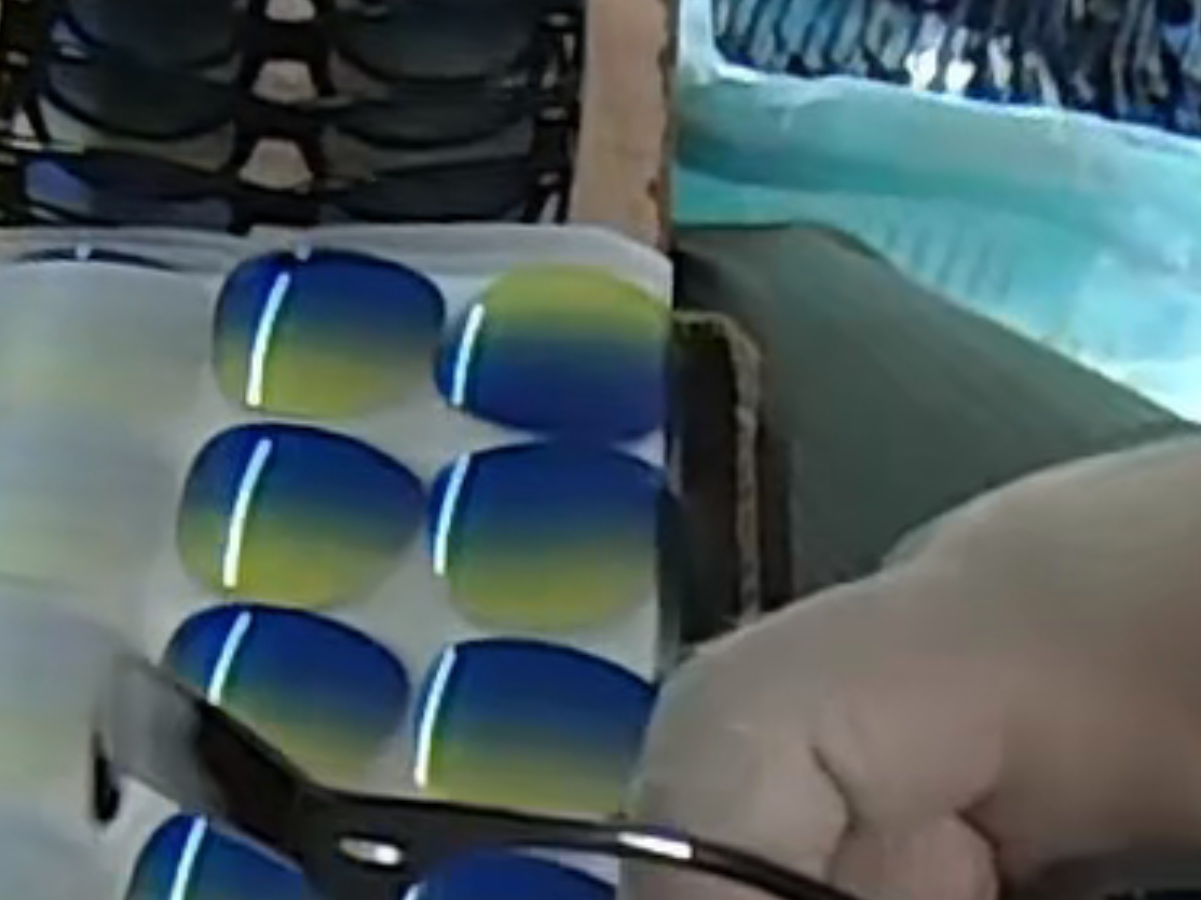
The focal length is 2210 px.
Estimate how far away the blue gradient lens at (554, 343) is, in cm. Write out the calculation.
Opposite edges: (446, 352), (667, 352)
Actual span ≈ 4.9 cm
Span in pixels = 667 - 446 = 221 px
Distance = focal length * actual span / span in pixels = 2210 * 4.9 / 221 = 49.0 cm
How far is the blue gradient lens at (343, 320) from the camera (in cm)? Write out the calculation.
Opposite edges: (213, 330), (445, 330)
Actual span ≈ 5.3 cm
Span in pixels = 445 - 213 = 232 px
Distance = focal length * actual span / span in pixels = 2210 * 5.3 / 232 = 50.5 cm
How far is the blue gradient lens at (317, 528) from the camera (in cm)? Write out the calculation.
Opposite edges: (176, 512), (426, 512)
Actual span ≈ 5.4 cm
Span in pixels = 426 - 176 = 250 px
Distance = focal length * actual span / span in pixels = 2210 * 5.4 / 250 = 47.7 cm
